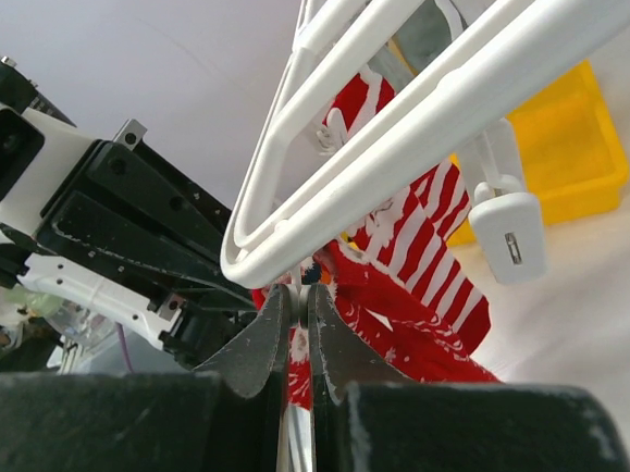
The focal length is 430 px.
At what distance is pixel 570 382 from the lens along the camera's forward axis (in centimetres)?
39.1

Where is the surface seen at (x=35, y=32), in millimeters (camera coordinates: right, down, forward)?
(-402, -293, 603)

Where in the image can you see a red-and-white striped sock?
[427,237]

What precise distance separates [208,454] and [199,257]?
0.622ft

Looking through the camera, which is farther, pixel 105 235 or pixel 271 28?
pixel 271 28

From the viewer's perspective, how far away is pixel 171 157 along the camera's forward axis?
0.755 meters

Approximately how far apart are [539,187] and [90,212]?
1.698 feet

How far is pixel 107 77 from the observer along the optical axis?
2.151 feet

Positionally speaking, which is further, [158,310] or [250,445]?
[158,310]

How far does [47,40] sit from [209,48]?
23.1cm

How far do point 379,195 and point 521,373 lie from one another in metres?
0.388

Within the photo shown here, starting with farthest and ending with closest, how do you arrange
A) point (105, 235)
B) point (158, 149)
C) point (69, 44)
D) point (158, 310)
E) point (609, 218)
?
point (158, 149)
point (69, 44)
point (158, 310)
point (609, 218)
point (105, 235)

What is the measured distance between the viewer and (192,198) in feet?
0.764

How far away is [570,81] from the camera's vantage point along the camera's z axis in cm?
58.3

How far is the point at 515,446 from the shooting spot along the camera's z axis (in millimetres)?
31

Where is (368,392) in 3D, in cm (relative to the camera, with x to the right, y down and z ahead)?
(0.4, 1.2, 3.4)

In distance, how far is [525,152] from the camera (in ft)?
1.918

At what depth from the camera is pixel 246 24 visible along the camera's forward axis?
64.1cm
